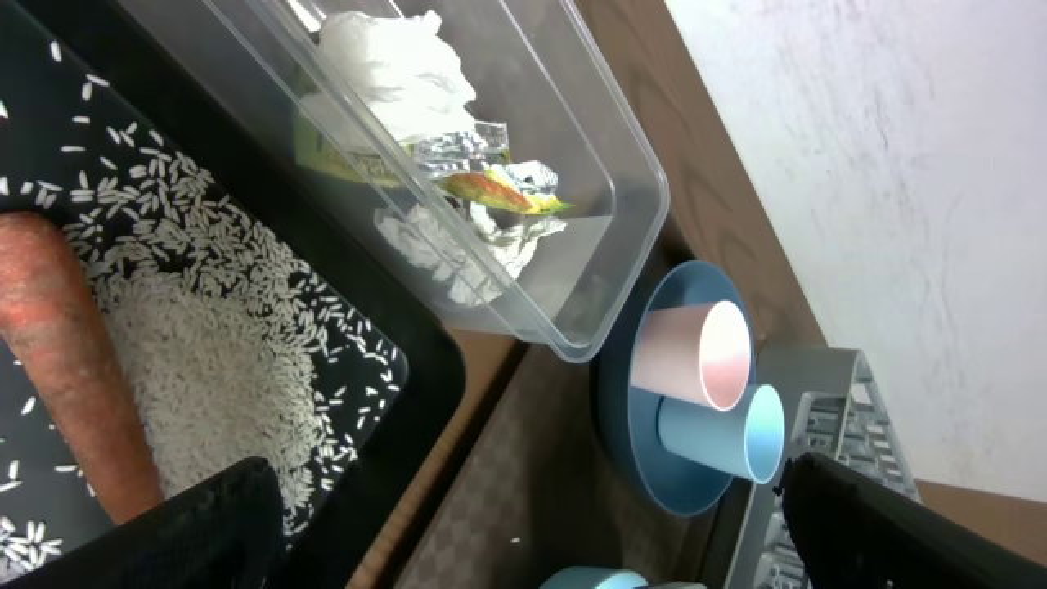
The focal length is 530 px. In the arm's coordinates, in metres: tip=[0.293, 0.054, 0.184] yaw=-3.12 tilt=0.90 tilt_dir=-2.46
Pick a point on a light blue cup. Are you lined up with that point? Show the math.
Light blue cup: pixel (732, 440)
Where the gripper would land if it went straight down: (217, 385)
Gap right in the image ≈ 0.326 m
Gap up in the image ≈ -0.060 m
Image right, in the arm's axes = (cos(yaw), sin(yaw)) = (cos(-3.12), sin(-3.12)) = (-1.000, -0.022)
Image up, in the arm's axes = (-sin(yaw), cos(yaw)) = (0.022, -1.000)
Move = gap right × image right + gap up × image up = 0.326 × (-1.000, -0.022) + (-0.060) × (0.022, -1.000) = (-0.327, 0.053) m
Goal = tip + move = (0.293, 0.054) + (-0.327, 0.053) = (-0.034, 0.107) m
Distance to move = √((-0.327)² + 0.053²) = 0.331 m
Lined up (within 0.02 m)? 0.331 ≥ 0.02, so no
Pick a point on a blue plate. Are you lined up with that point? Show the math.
Blue plate: pixel (684, 485)
Where the gripper would land if it went straight down: (217, 385)
Gap right in the image ≈ 0.346 m
Gap up in the image ≈ -0.107 m
Image right, in the arm's axes = (cos(yaw), sin(yaw)) = (cos(-3.12), sin(-3.12)) = (-1.000, -0.022)
Image up, in the arm's axes = (-sin(yaw), cos(yaw)) = (0.022, -1.000)
Move = gap right × image right + gap up × image up = 0.346 × (-1.000, -0.022) + (-0.107) × (0.022, -1.000) = (-0.348, 0.099) m
Goal = tip + move = (0.293, 0.054) + (-0.348, 0.099) = (-0.055, 0.153) m
Distance to move = √((-0.348)² + 0.099²) = 0.362 m
Lined up (within 0.02 m)? 0.362 ≥ 0.02, so no
